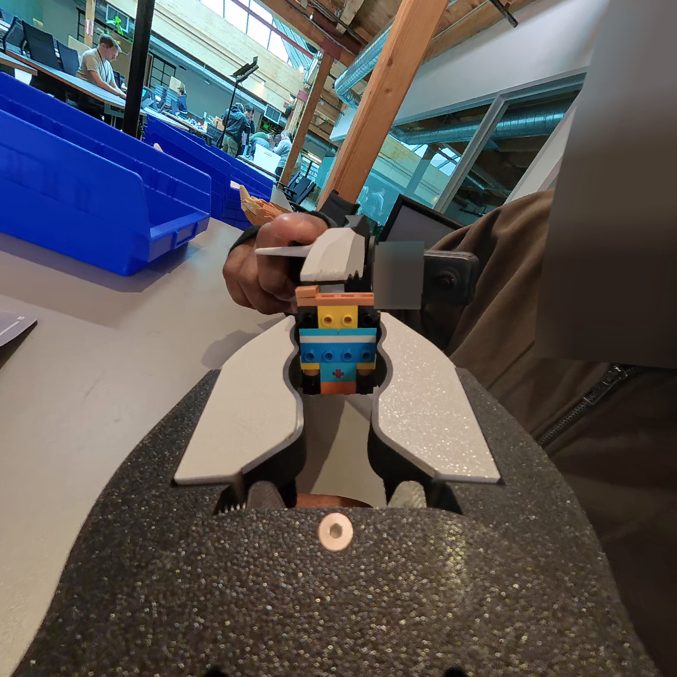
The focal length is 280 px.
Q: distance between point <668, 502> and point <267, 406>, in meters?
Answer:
0.258 meters
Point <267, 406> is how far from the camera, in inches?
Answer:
3.1 inches
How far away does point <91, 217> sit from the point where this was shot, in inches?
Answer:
10.0 inches
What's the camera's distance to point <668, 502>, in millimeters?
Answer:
176 millimeters
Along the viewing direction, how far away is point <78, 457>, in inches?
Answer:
5.7 inches
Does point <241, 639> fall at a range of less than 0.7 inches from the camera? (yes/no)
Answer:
no
